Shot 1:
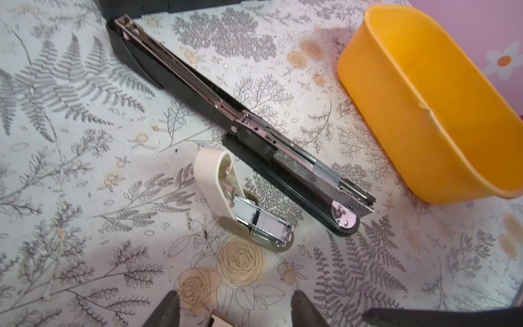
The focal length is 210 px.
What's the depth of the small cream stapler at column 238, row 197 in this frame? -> 165 millimetres
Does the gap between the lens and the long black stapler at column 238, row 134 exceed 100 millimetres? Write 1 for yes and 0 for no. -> 1
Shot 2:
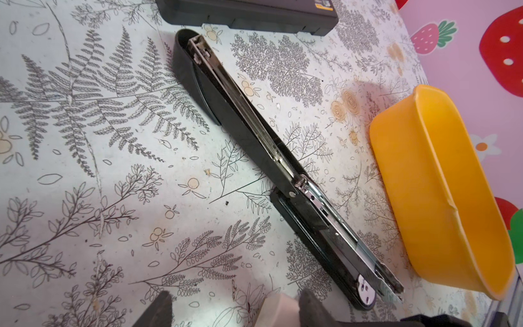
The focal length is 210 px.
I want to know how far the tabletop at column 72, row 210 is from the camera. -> 109 millimetres
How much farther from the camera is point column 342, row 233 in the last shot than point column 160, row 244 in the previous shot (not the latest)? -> 39 millimetres
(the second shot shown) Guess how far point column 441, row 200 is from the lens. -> 256 millimetres
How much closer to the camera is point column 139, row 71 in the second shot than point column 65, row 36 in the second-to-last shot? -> 32 millimetres
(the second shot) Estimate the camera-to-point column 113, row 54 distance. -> 149 millimetres
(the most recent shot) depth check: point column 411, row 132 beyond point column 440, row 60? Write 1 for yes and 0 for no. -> 0
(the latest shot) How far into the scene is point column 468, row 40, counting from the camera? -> 575 millimetres
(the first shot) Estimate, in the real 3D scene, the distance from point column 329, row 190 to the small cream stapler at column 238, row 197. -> 83 millimetres
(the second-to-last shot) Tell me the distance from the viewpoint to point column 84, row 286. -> 121 millimetres
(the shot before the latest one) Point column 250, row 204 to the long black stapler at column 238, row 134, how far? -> 63 millimetres
